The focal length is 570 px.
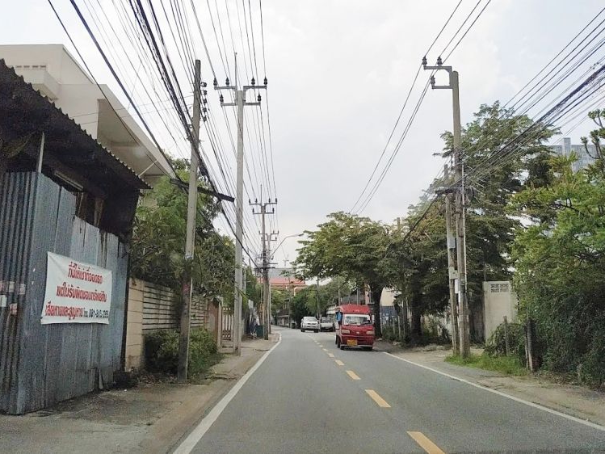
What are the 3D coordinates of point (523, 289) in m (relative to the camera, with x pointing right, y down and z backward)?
(6.00, 1.70, -15.68)

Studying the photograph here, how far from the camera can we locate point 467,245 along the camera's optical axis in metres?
27.1

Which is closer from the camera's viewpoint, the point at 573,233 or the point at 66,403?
the point at 66,403

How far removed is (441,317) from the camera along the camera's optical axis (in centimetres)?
3084

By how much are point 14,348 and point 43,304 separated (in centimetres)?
73

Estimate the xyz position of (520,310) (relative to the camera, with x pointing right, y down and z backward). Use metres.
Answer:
(6.16, 2.36, -16.28)

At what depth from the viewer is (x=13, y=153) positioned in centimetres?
779

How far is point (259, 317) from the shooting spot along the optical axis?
5590 centimetres

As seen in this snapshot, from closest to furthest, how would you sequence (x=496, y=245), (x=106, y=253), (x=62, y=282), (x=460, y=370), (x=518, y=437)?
(x=518, y=437), (x=62, y=282), (x=106, y=253), (x=460, y=370), (x=496, y=245)

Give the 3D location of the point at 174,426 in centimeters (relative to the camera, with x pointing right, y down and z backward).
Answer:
(-171, 268, -756)

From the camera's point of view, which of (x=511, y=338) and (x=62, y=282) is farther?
(x=511, y=338)

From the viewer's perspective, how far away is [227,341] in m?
32.9

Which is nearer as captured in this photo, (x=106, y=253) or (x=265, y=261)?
(x=106, y=253)

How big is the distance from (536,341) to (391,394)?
6.61 m

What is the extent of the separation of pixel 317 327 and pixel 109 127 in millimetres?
44378

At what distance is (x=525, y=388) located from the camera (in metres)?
12.7

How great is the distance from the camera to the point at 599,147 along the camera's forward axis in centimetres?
1100

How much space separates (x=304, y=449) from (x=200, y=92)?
899cm

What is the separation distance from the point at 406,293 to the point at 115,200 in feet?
64.4

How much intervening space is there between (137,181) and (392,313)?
34.1 metres

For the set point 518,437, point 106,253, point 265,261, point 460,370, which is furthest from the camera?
point 265,261

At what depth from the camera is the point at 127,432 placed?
6983 millimetres

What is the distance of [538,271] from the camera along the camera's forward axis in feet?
47.6
